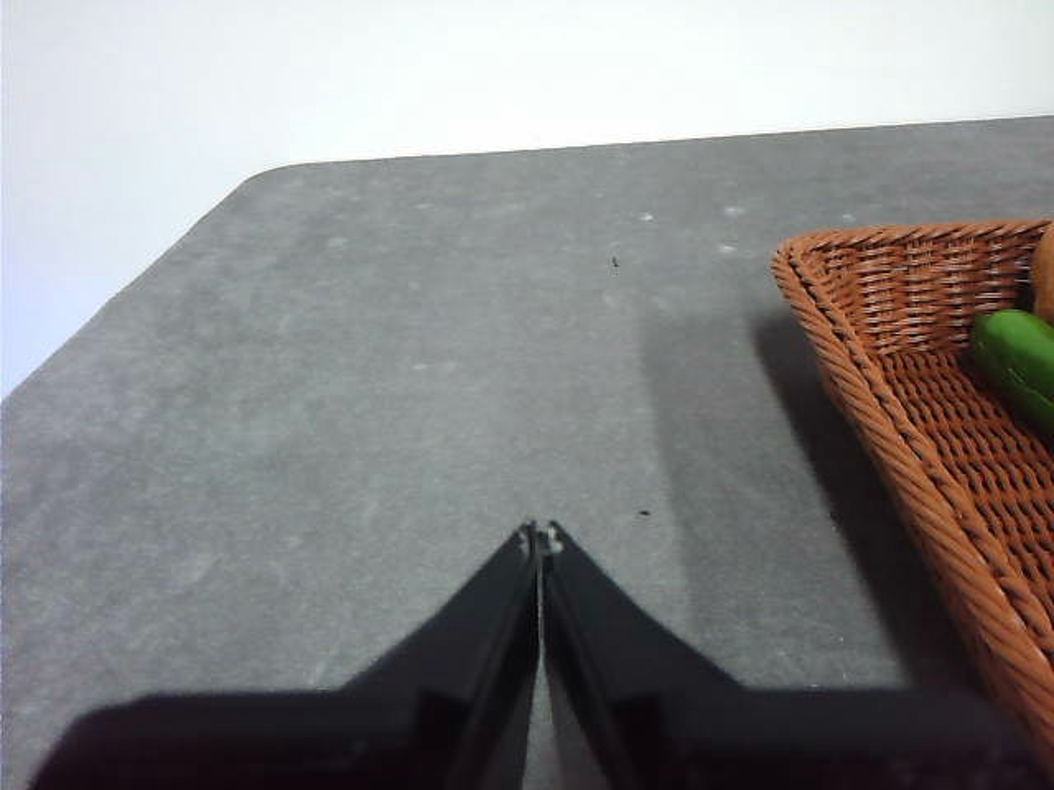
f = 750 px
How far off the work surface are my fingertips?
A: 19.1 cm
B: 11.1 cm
B: 11.1 cm
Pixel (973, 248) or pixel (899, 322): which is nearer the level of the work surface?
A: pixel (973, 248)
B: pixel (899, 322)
B: pixel (899, 322)
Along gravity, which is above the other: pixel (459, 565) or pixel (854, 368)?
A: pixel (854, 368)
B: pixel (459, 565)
A: pixel (854, 368)
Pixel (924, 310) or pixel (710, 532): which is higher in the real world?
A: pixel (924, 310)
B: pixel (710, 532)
A: pixel (924, 310)
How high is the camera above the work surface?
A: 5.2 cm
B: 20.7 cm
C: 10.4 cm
B: 20.7 cm
